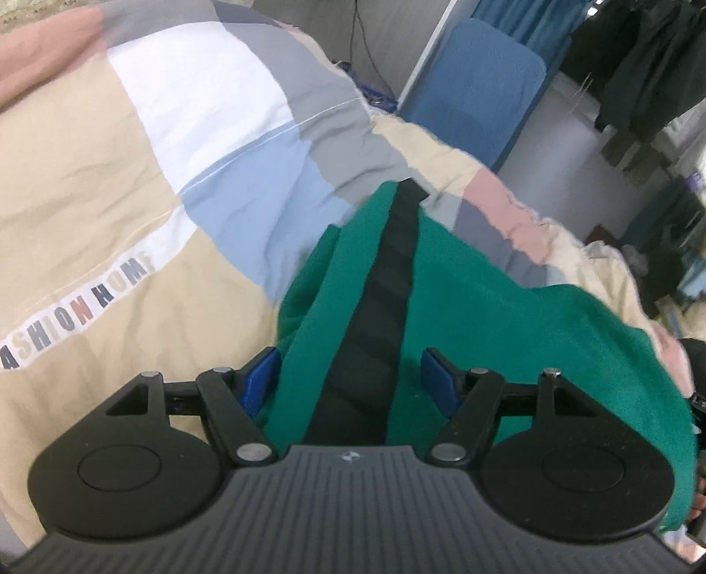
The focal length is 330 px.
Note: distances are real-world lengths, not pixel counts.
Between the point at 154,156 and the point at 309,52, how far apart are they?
321 mm

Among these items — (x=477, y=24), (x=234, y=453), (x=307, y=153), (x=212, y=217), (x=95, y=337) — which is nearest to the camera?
(x=234, y=453)

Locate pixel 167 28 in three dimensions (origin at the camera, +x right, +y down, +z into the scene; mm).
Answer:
(-203, -273, 236)

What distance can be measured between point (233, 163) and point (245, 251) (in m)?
0.105

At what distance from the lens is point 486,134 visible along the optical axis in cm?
115.0

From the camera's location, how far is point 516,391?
90 millimetres

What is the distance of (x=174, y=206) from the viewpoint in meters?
0.261

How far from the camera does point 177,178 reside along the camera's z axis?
26.5 cm

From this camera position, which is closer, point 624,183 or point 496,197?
point 496,197

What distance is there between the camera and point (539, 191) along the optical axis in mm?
2085

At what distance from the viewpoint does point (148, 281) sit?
21.8 centimetres

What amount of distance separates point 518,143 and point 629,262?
1121 millimetres

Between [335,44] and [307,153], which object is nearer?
[307,153]

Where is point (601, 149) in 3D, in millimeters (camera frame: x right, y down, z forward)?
(1696, -902, 1681)

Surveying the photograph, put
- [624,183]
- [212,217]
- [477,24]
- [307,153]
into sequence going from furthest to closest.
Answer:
[624,183] > [477,24] > [307,153] > [212,217]

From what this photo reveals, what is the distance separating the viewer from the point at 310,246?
1.037 ft

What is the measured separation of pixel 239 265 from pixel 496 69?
1255mm

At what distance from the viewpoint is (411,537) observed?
0.133ft

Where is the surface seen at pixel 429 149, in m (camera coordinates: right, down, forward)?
(0.139, -0.243, 0.575)

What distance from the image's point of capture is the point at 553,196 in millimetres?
2059

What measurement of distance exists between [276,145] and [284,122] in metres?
0.034

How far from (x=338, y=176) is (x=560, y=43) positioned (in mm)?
2061

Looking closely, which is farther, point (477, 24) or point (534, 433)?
point (477, 24)
